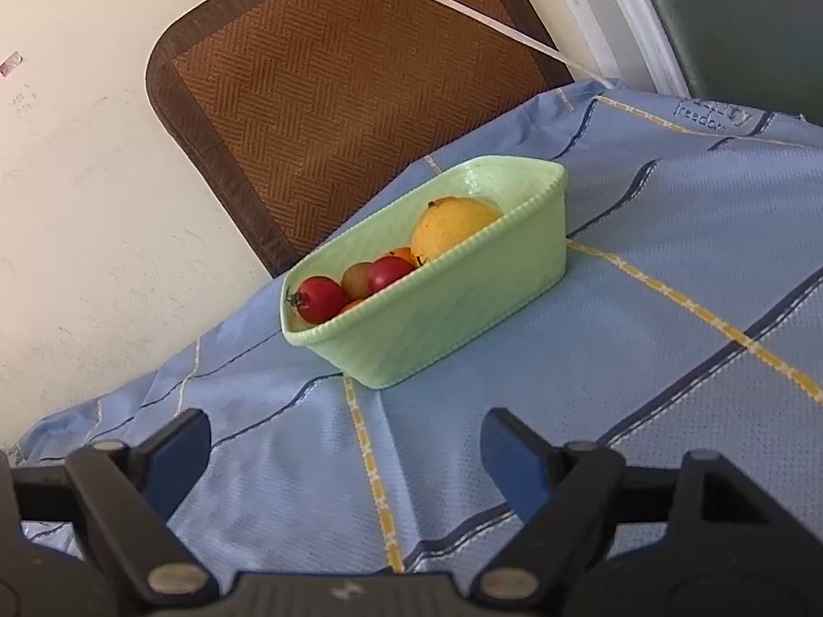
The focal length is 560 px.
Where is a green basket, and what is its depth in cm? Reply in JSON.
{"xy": [454, 315], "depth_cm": 27.8}
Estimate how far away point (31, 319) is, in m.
0.591
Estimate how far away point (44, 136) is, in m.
0.532
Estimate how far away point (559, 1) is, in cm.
53.2
